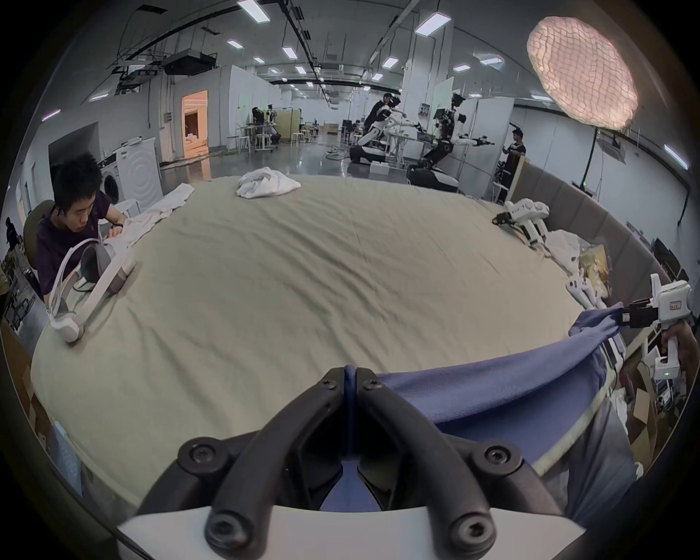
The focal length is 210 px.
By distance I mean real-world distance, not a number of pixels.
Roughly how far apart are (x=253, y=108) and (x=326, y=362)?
739.6cm

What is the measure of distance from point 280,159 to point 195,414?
4.576 meters

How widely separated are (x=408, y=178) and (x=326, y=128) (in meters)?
4.560

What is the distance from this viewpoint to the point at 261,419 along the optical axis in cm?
17.5

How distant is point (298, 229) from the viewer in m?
0.470

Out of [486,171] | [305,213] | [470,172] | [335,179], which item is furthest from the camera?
[470,172]

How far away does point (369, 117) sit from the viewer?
10.237 feet

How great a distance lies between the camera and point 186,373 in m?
0.189

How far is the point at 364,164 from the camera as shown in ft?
11.787

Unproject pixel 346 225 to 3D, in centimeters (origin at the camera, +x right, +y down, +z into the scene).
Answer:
(-1.1, -14.1, 51.8)

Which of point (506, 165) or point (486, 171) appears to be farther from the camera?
point (506, 165)

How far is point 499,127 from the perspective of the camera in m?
1.766

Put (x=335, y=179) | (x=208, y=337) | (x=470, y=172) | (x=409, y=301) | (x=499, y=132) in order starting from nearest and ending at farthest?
1. (x=208, y=337)
2. (x=409, y=301)
3. (x=335, y=179)
4. (x=499, y=132)
5. (x=470, y=172)

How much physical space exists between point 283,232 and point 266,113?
6.898m

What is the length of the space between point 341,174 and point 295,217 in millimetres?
2854

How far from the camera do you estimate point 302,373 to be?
225 mm

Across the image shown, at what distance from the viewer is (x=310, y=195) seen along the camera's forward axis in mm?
671

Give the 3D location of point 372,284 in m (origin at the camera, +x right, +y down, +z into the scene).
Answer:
(0.038, 0.006, 0.359)

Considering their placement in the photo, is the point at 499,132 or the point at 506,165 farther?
the point at 506,165

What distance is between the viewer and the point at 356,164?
3605mm

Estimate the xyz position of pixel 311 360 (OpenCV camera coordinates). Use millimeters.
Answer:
(-48, 99, 240)

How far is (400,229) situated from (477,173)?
3.047m

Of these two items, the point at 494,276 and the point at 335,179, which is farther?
the point at 335,179
